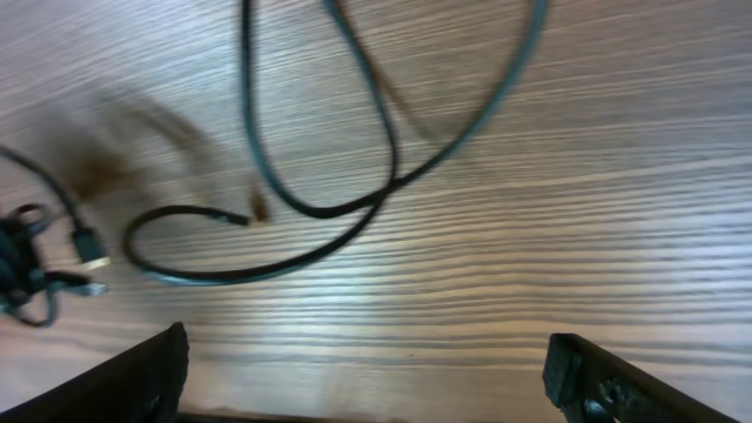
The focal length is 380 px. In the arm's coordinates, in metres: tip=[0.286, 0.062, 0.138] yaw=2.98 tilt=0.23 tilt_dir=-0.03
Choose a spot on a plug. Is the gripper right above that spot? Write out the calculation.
Plug: at (89, 248)
Spot straight below the gripper: (432, 159)
Gap right in the image ≈ -0.207 m
Gap up in the image ≈ -0.056 m
Image right, in the arm's axes = (cos(yaw), sin(yaw)) = (cos(2.98), sin(2.98)) = (-0.987, 0.161)
Image up, in the arm's axes = (-sin(yaw), cos(yaw)) = (-0.161, -0.987)
Move = gap right · image right + gap up · image up = -0.207 · (-0.987, 0.161) + (-0.056) · (-0.161, -0.987) = (0.213, 0.022) m
Goal = tip + move = (0.286, 0.062) + (0.213, 0.022) = (0.499, 0.084) m
Length of the move = √(0.213² + 0.022²) = 0.214 m
Lined up (within 0.02 m)? 0.214 ≥ 0.02, so no
